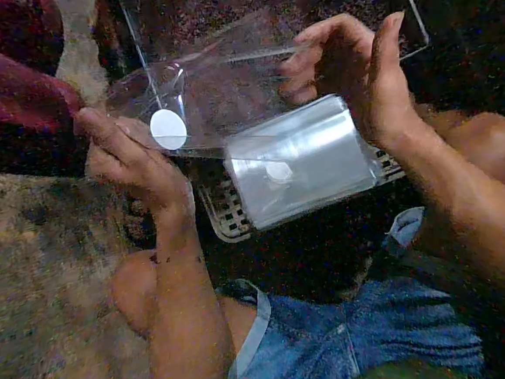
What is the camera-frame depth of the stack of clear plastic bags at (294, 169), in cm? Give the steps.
Opposite edges: (240, 200), (371, 145)
Actual size parallel to the image plane: about 23.7 cm
Apparent size = sqrt((371 - 240)^2 + (200 - 145)^2) = 142 px
Focal length: about 300 px
Distance = focal length * actual size / apparent size = 300 * 23.7 / 142 = 50.1 cm
